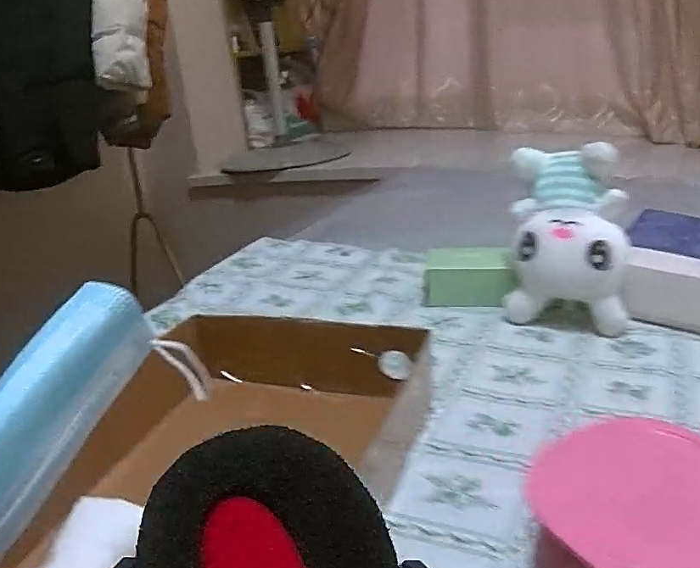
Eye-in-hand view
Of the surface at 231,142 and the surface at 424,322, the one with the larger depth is the surface at 231,142.
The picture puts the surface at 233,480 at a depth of 13.4 centimeters.
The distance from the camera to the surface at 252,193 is 181.8 centimeters.
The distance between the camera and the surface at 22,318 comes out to 151.8 centimeters.
